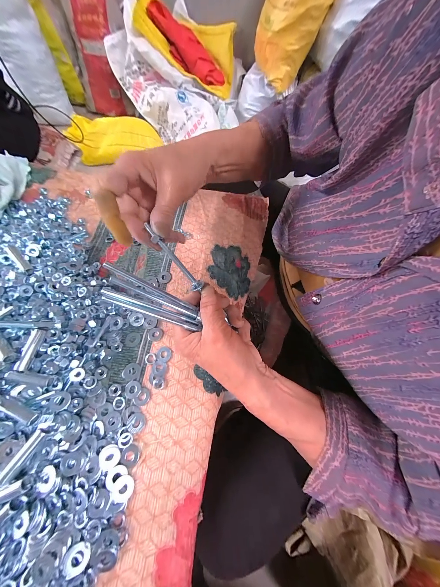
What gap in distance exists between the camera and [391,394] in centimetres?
20.4

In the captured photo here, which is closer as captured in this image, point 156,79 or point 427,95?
point 427,95

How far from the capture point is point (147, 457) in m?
0.201

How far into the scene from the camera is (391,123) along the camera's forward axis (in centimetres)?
15.7

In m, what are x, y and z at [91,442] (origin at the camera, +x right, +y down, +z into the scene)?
(-0.133, 0.154, 0.201)

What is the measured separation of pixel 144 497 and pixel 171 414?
70 millimetres

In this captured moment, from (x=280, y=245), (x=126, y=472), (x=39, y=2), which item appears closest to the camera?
(x=126, y=472)

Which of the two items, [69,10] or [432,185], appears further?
[69,10]

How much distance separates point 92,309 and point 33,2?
1913 millimetres

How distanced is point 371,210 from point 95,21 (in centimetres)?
179.1

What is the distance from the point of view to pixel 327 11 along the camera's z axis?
0.983 metres

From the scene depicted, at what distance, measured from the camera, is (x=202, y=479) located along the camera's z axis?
0.210m

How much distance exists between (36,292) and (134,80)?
147.6 cm

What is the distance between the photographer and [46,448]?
19.4cm

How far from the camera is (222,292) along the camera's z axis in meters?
0.290

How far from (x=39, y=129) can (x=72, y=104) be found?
999mm

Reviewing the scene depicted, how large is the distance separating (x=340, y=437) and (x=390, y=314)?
0.133 meters

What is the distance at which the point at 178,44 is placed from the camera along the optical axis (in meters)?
1.051

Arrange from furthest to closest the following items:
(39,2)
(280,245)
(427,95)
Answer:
(39,2), (280,245), (427,95)

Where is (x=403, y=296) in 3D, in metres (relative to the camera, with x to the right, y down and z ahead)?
(0.166, 0.003, 0.176)

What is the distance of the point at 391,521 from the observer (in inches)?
7.33

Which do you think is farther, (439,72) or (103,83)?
(103,83)

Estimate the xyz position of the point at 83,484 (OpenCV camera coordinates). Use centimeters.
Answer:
(-13.0, 18.1, 18.5)
